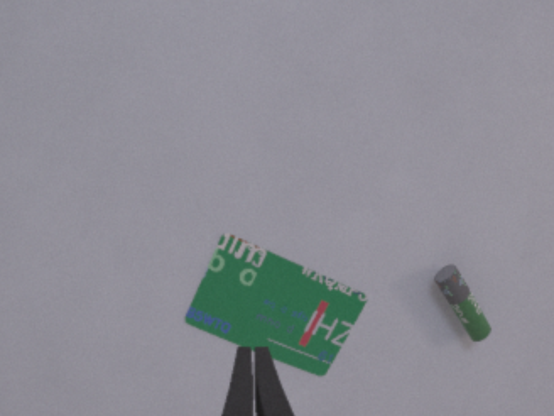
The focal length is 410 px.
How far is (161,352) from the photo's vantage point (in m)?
0.21

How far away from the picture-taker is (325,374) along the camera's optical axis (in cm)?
21.9

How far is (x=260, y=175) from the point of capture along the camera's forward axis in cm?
20.3

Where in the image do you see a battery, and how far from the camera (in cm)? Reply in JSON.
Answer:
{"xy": [463, 303], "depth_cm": 20.8}

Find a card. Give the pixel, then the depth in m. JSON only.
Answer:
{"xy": [274, 305], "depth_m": 0.211}

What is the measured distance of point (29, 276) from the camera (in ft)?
0.65

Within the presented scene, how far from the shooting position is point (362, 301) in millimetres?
215

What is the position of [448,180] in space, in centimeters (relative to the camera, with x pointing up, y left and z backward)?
(1.6, -9.5, -21.3)

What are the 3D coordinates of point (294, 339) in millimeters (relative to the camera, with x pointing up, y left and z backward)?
(-71, -10, -214)

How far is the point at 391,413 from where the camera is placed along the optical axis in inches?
8.96

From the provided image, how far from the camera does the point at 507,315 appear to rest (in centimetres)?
22.8

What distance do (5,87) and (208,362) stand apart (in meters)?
0.19

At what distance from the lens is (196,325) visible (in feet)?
0.68
